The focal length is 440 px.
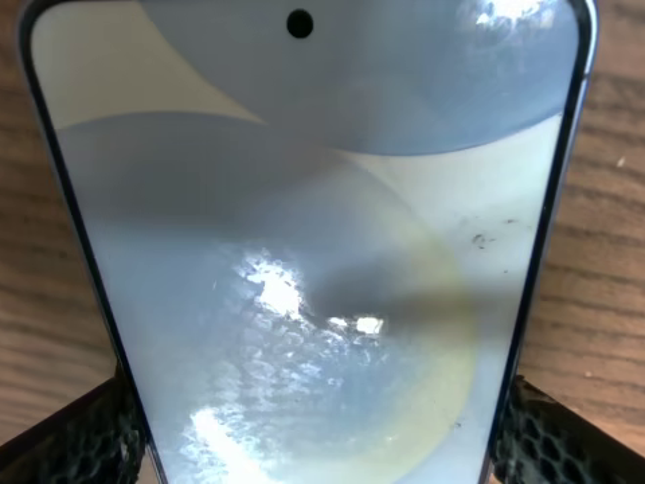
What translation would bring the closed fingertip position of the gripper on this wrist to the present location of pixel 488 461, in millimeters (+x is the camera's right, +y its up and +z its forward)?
(37, -15, 2)

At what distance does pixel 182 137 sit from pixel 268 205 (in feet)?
0.053

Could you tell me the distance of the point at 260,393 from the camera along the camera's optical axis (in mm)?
87

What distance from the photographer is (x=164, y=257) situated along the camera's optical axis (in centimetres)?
7.4

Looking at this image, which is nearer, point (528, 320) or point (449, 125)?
point (449, 125)

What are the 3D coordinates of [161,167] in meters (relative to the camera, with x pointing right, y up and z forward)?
(-0.025, 0.011, 0.067)

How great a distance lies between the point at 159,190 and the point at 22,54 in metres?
0.026

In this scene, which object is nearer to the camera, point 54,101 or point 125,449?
point 54,101

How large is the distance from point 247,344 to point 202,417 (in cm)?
2.2

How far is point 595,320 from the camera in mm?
91

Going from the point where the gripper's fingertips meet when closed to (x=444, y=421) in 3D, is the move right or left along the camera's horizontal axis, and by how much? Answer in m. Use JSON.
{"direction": "right", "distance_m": 0.026}

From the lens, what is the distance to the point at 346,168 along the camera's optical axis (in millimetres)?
67

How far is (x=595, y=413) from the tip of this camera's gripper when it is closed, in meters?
0.067

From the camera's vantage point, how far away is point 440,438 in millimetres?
94

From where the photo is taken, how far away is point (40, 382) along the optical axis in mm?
96

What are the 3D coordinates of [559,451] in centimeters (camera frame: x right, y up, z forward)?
(3.8, -3.4, 6.9)

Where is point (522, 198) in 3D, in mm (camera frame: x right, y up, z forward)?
(32, 7, 70)

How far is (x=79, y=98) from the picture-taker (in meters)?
0.064

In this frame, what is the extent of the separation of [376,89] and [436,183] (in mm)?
17

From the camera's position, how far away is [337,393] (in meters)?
0.087

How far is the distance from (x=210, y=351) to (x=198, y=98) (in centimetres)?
4.6

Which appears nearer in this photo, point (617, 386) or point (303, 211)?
point (303, 211)

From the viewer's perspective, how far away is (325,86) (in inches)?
2.42

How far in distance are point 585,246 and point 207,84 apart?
0.073 m
